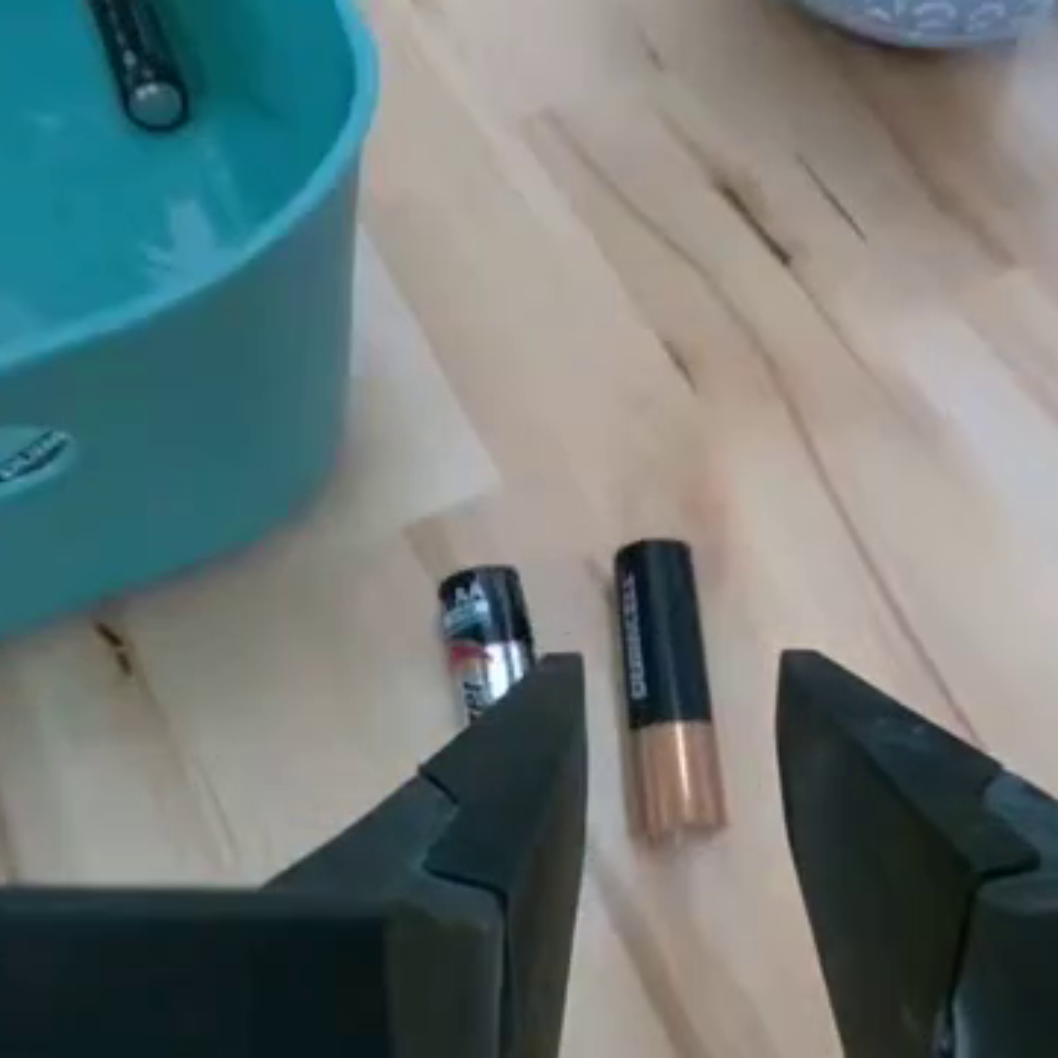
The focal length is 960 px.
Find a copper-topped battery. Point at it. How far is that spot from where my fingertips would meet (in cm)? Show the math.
Where the fingertips would meet: at (674, 696), depth ~ 10.9 cm
Copper-topped battery: at (659, 603), depth ~ 16.0 cm
Forward = object depth - fingertip depth = 16.0 - 10.9 = 5.1 cm
Right of the fingertips ~ 0.2 cm
Down from the fingertips ~ -0.7 cm
Straight-line distance = sqrt(forward**2 + right**2 + down**2) = sqrt(5.1**2 + 0.2**2 + (-0.7)**2) = 5.2 cm
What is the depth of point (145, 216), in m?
0.197
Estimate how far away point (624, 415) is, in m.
0.189
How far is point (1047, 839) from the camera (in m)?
0.064
